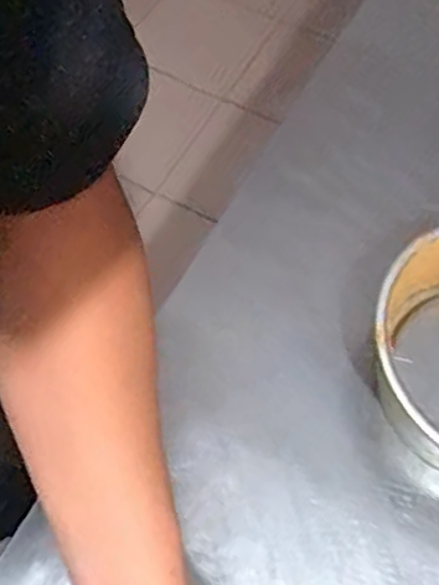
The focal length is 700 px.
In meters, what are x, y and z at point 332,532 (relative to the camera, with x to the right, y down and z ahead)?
(0.069, 0.145, 0.435)

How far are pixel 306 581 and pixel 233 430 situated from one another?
9.9cm

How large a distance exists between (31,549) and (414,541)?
226mm

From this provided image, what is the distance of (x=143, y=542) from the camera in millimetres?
341

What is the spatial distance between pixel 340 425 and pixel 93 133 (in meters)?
0.254

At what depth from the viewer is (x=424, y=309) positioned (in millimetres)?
498

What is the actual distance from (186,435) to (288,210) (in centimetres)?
17.9

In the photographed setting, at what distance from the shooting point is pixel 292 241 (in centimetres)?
51.4

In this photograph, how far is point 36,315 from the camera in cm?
33.7

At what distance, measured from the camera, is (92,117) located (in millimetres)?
320

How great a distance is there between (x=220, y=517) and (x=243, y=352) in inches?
4.31

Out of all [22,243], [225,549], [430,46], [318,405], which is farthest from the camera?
[430,46]

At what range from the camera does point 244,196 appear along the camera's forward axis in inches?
20.40

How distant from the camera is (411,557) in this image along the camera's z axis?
1.404ft

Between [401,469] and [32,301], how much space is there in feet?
0.841

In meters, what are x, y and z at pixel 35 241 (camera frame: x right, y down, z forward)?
(-0.084, -0.024, 0.328)

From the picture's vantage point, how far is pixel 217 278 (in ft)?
1.662

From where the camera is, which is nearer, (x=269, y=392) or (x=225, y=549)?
(x=225, y=549)

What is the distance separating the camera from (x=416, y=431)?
45.4 centimetres

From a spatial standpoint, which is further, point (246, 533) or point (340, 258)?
point (340, 258)

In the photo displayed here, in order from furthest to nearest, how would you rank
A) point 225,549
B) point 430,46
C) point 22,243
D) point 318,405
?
point 430,46 → point 318,405 → point 225,549 → point 22,243

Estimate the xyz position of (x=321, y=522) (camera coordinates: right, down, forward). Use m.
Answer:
(0.063, 0.139, 0.437)

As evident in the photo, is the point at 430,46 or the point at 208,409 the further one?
the point at 430,46
